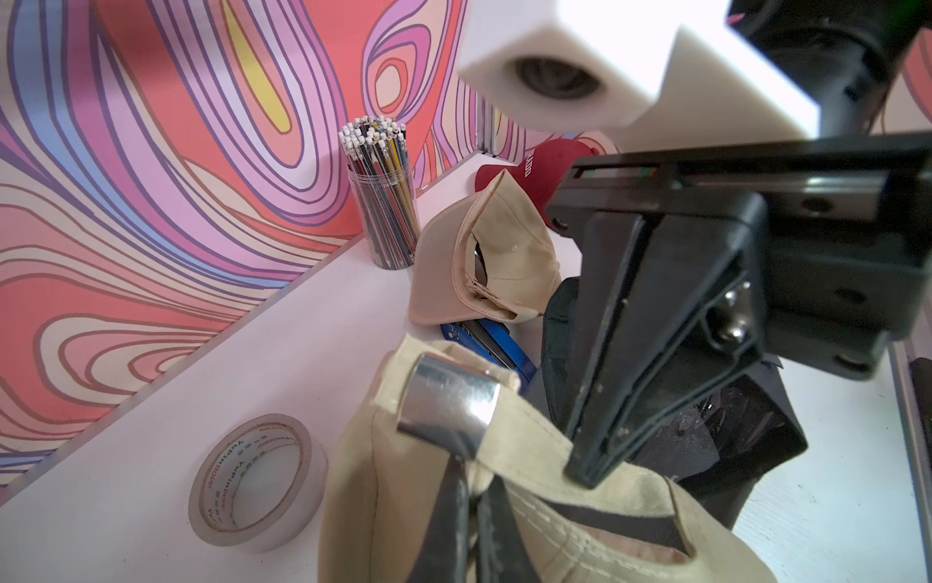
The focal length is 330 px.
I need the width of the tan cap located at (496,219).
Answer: 19.9 centimetres
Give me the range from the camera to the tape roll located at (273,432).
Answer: 31.9 centimetres
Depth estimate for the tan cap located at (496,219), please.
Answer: 45.5 centimetres
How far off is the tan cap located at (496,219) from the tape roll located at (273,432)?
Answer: 34.7 centimetres
